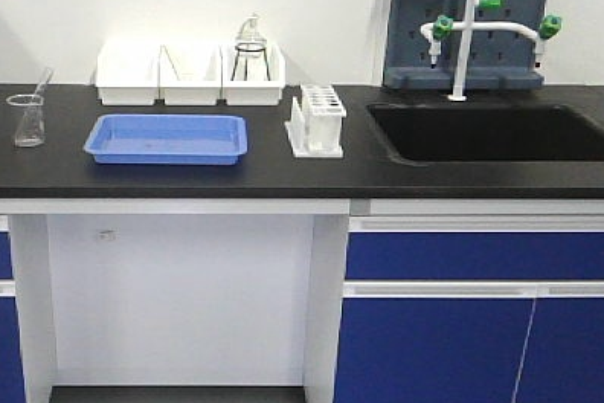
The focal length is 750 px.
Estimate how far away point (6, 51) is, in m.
2.04
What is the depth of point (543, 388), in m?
1.62
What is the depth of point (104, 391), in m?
2.05
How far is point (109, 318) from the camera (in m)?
1.95
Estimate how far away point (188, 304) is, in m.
1.92
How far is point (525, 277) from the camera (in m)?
1.52
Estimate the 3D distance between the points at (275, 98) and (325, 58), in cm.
26.6
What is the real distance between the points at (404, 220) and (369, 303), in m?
0.19
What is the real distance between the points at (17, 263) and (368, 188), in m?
0.71
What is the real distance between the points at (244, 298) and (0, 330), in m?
0.64
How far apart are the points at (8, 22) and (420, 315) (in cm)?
129.8
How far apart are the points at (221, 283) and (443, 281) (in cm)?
57.7
